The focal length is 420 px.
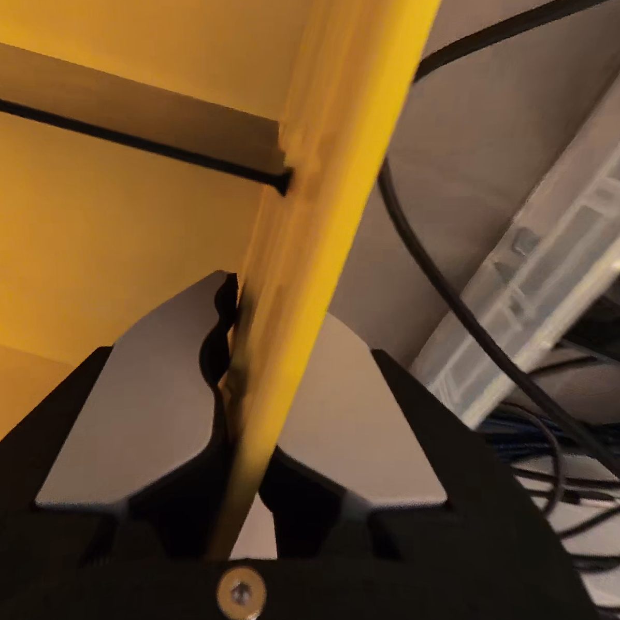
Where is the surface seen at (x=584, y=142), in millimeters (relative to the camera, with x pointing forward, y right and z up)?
(199, 114, 73)

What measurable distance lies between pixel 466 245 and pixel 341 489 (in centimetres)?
19.4

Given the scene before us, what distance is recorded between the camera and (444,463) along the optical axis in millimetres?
75

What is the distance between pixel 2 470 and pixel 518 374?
5.55 inches

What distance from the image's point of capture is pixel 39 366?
7.05 inches

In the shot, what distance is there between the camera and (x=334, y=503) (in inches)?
2.66

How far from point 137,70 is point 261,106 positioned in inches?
1.86

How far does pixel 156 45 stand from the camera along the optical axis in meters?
0.127

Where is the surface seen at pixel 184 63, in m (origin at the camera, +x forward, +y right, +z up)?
(0.129, -0.042, 0.080)

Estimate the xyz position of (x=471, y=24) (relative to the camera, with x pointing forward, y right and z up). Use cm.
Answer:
(19.0, 6.6, 12.3)

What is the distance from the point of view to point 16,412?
0.162 m

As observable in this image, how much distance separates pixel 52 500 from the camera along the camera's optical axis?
0.195ft

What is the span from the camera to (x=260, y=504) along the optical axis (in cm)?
35.2

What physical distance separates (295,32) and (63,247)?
4.70 inches

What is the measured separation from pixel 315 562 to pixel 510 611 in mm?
25

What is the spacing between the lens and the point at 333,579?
5.3 centimetres

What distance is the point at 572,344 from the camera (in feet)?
0.649
